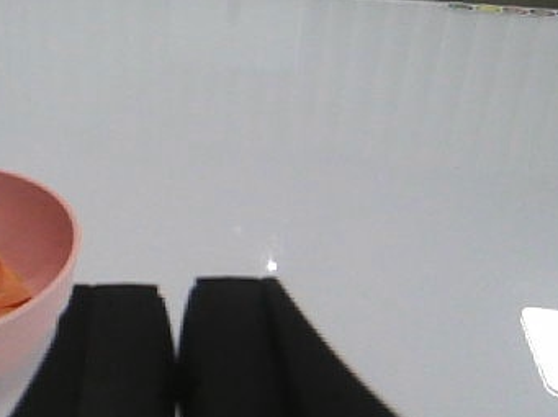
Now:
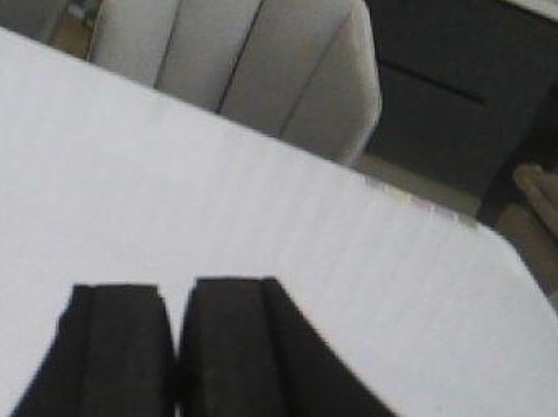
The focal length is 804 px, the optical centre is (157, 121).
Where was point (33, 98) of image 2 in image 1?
[89, 30]
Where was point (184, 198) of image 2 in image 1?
[260, 80]
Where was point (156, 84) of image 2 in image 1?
out of view
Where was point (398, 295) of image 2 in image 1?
[508, 109]
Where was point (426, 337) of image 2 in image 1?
[547, 142]
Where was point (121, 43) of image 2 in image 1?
out of view
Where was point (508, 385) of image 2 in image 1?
out of view
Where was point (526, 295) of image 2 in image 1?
out of view
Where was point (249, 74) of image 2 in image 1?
out of view
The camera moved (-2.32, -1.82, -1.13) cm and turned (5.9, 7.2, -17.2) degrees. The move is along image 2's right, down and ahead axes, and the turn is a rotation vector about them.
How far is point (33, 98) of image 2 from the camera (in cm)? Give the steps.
Match in image 1: (89, 30)
Lens distortion: small
Without the rotation = (89, 30) rotated by (-5.9, -7.2, 17.2) degrees = (6, 80)
Parallax in x = 6 - 33 = -27 px
Pixels from centre = 6 - 157 = -151 px
Depth = (focal length · move right - pixels from centre · move ahead) / parallax = (804 · (-2.32) - (-151) · (-1.13)) / (-27) = (-1865.28 - 170.63) / (-27) = -2035.91 / (-27) = 75.4 cm
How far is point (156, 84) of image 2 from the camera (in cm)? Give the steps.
Match in image 1: out of view, so can't triangulate
Depth ≈ 131.5 cm
